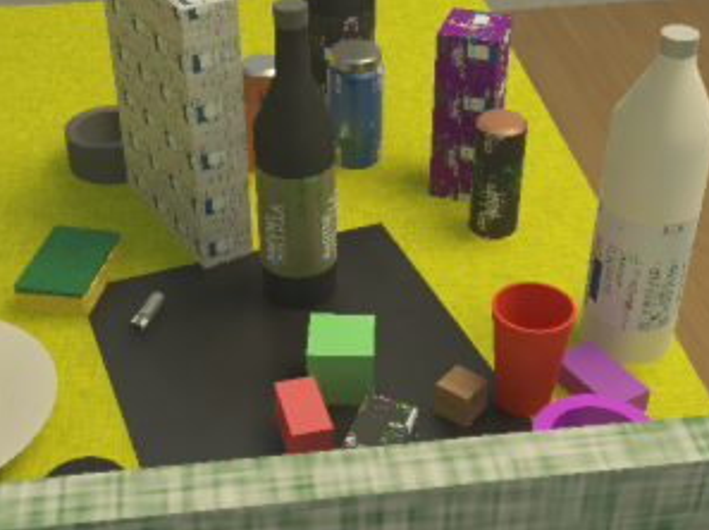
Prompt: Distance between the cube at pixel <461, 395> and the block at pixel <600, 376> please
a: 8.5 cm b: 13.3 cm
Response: b

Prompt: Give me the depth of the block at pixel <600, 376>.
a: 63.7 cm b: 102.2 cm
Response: b

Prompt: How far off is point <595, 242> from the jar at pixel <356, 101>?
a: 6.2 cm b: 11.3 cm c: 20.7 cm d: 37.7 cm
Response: d

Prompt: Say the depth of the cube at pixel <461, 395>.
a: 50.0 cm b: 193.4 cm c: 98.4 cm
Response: c

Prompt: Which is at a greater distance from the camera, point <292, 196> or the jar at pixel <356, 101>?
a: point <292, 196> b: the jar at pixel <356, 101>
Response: b

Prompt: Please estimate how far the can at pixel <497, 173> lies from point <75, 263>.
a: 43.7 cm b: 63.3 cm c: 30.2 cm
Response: a

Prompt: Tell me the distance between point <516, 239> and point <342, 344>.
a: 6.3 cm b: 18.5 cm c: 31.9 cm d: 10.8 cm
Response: c

